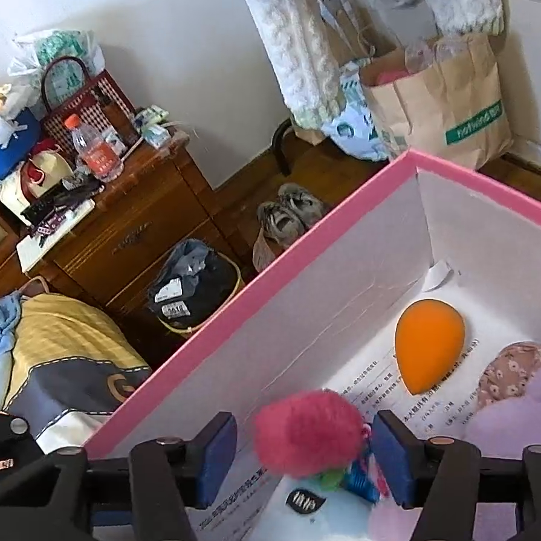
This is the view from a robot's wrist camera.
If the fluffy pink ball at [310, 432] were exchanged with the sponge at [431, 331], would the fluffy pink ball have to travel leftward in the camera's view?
no
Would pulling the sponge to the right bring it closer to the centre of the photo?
no
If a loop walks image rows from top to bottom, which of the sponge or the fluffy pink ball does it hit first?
the sponge
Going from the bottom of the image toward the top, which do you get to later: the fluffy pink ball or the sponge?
the sponge
